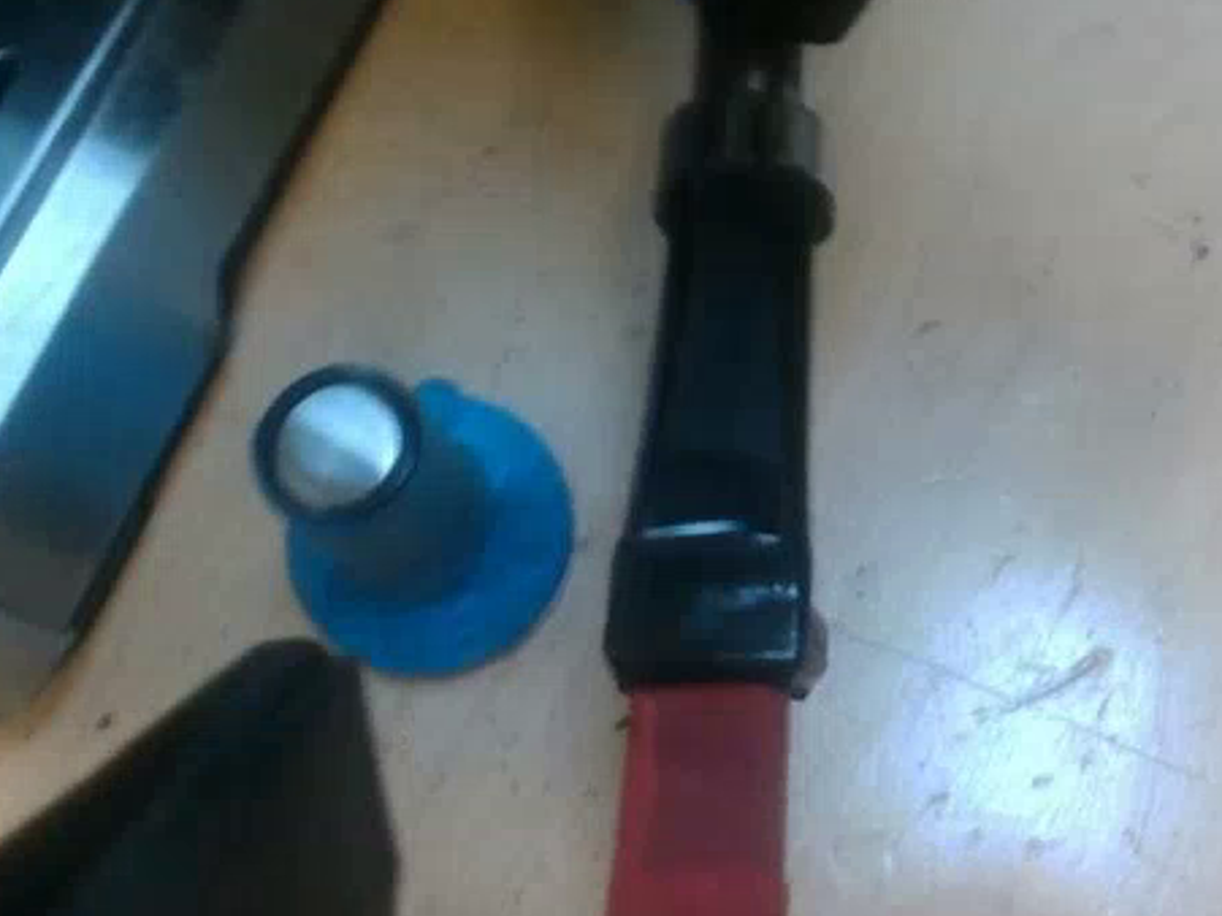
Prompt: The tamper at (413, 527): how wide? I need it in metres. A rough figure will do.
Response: 0.05

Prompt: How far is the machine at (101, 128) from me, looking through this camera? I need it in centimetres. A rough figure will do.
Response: 27

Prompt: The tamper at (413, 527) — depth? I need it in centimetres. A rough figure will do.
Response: 25

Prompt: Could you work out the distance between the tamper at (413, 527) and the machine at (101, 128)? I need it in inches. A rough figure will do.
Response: 3

